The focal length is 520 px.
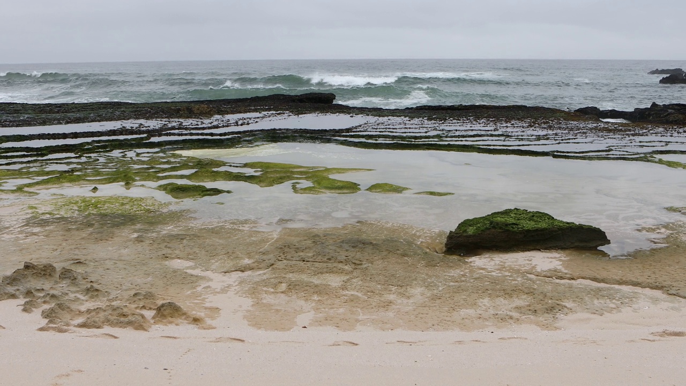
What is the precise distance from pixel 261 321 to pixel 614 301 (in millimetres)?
3186

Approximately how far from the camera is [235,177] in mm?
10320

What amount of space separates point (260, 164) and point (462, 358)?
8.70 meters

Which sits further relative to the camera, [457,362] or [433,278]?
[433,278]

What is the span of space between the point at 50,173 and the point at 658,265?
10832 mm

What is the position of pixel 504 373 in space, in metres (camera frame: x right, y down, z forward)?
(1.01, 1.13, 3.26)

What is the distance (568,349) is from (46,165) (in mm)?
11708

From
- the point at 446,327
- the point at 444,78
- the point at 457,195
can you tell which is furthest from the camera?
the point at 444,78

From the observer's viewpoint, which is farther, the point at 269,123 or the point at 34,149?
the point at 269,123

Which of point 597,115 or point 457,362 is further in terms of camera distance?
point 597,115

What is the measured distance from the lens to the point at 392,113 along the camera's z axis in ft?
78.8

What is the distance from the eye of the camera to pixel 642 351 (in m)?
3.63

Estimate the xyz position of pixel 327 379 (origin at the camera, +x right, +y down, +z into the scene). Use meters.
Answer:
(-0.10, 1.13, 3.15)

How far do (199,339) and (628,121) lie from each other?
2381 centimetres

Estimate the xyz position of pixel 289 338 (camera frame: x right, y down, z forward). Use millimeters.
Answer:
(-406, 1092, 3922)

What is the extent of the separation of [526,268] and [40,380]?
459cm

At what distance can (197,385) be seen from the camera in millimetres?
3014

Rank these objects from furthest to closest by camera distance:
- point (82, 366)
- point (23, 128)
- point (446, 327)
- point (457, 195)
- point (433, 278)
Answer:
point (23, 128) → point (457, 195) → point (433, 278) → point (446, 327) → point (82, 366)

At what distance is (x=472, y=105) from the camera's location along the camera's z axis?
25.8 m

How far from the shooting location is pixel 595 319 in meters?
4.39

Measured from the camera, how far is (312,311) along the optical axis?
450 centimetres

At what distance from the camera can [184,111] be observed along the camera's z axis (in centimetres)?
2306

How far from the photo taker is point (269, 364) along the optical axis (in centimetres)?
336
